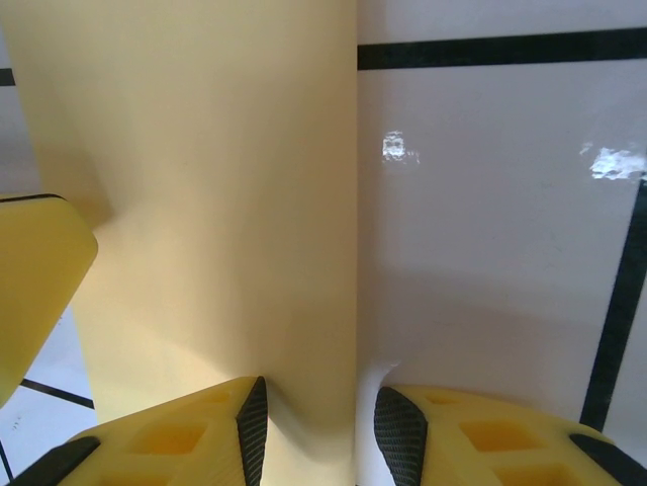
**Question:** the move, not forward, that aims the claw at the yellow block at (192, 122), in mm? Return JSON. Use signs: + is right and up.
**Answer:** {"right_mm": -27, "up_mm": 60}

